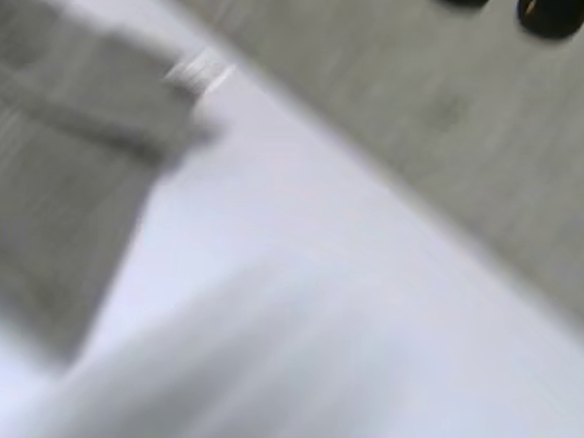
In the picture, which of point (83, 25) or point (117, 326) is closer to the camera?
point (117, 326)

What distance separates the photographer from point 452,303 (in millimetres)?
539

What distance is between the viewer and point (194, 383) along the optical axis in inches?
15.66

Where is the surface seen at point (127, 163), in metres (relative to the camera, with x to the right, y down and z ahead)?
(-0.106, -0.036, 0.482)

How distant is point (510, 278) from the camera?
0.588 m

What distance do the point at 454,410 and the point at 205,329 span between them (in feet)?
0.537

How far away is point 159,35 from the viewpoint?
1.983 feet

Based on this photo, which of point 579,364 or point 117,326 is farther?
point 579,364

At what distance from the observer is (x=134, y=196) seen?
1.529ft

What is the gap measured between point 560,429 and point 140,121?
341 mm

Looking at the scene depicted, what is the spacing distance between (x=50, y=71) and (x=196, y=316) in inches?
8.28

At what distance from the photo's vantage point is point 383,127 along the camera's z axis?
1.992 feet

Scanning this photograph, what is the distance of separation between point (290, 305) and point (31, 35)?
0.269m

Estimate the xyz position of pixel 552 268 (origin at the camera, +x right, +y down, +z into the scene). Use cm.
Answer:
(19.4, 3.6, 57.8)

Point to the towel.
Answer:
[66, 157]

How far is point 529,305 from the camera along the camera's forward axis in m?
0.576

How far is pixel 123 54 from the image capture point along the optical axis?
1.832ft
